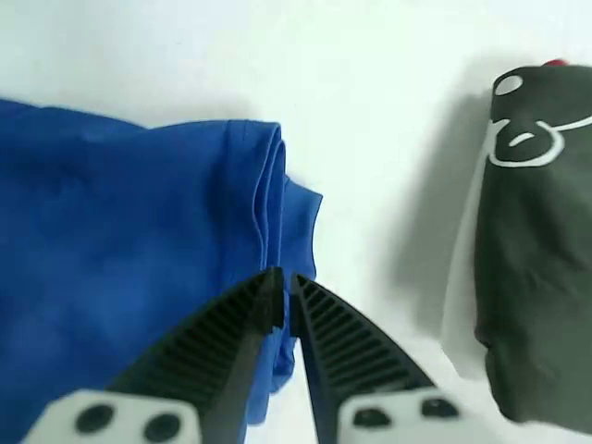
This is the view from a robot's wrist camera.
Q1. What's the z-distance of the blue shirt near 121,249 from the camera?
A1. about 18.5 centimeters

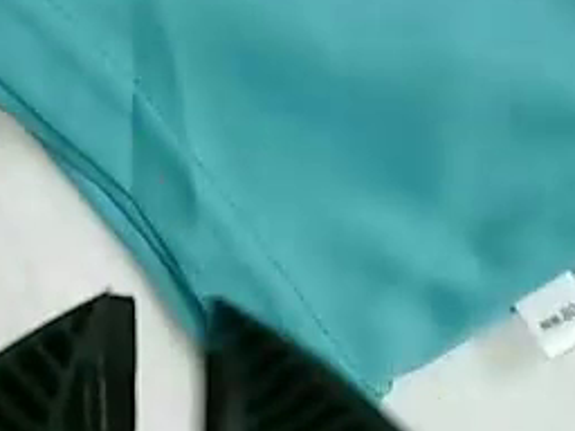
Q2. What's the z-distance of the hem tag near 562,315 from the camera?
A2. about 23.3 centimeters

